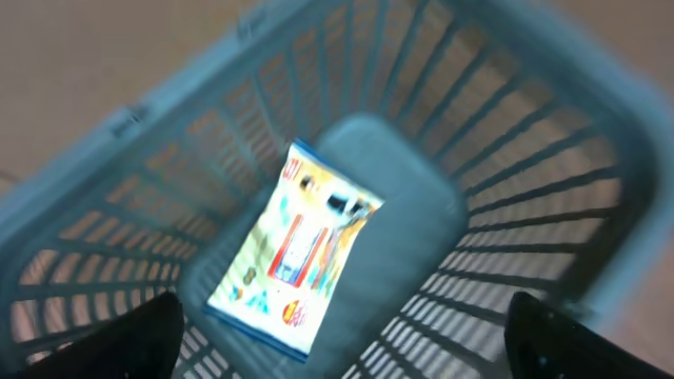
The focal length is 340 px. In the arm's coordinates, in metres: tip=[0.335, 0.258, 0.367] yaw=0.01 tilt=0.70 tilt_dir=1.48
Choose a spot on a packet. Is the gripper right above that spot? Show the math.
Packet: at (270, 298)
Spot straight below the gripper: (314, 282)
Gap right in the image ~ -0.053 m
Gap up in the image ~ -0.018 m
Image right, in the arm's axes = (cos(yaw), sin(yaw)) = (cos(0.01), sin(0.01)) = (1.000, 0.010)
Image up, in the arm's axes = (-sin(yaw), cos(yaw)) = (-0.010, 1.000)
Move = gap right * image right + gap up * image up = -0.053 * (1.000, 0.010) + (-0.018) * (-0.010, 1.000) = (-0.053, -0.019) m
New position = tip + move = (0.335, 0.258) + (-0.053, -0.019) = (0.282, 0.239) m
Length of the move = sqrt((-0.053)**2 + (-0.019)**2) = 0.056 m
Lined up (within 0.02 m)? 0.056 >= 0.02, so no
